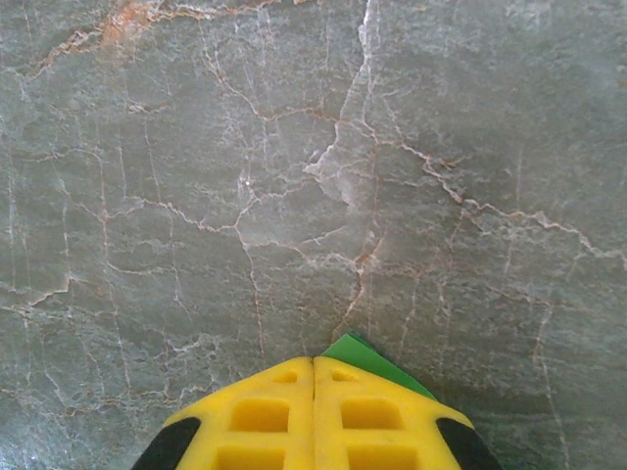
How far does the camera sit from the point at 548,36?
71 millimetres

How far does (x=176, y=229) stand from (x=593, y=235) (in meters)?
0.093

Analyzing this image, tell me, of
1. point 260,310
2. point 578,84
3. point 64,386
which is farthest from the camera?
point 64,386

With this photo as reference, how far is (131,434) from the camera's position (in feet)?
0.368

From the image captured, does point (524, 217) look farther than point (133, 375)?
No

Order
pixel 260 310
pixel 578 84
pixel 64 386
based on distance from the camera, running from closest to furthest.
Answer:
pixel 578 84
pixel 260 310
pixel 64 386

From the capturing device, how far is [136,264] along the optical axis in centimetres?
10.4

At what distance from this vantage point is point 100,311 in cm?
11.0

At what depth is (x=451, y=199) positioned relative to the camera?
3.13 inches

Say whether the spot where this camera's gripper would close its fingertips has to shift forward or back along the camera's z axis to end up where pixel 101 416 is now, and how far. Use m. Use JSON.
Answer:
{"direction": "forward", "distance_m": 0.021}

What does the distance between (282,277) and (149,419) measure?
0.202ft

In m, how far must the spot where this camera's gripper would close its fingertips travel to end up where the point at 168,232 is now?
0.053

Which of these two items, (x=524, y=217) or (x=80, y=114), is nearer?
(x=524, y=217)

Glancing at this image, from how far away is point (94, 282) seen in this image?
0.359 ft

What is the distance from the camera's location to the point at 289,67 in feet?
0.282

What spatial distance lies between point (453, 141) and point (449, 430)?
0.054 meters

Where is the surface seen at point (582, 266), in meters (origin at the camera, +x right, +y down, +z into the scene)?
(0.052, 0.007, 0.074)

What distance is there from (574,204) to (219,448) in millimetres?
77

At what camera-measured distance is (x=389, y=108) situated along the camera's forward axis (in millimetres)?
81

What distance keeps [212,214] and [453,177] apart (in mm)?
57

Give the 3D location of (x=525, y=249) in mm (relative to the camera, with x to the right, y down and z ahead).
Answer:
(42, 4, 77)

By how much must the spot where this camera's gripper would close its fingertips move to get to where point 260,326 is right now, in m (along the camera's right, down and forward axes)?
(-0.015, -0.011, 0.002)

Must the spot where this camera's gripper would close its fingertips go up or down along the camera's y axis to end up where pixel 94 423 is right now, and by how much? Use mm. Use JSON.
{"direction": "down", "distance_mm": 23}

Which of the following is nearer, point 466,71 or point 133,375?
point 466,71

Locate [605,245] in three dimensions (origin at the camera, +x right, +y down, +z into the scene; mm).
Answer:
(55, 3, 73)

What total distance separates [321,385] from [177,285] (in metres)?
0.049

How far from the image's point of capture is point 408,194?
82 mm
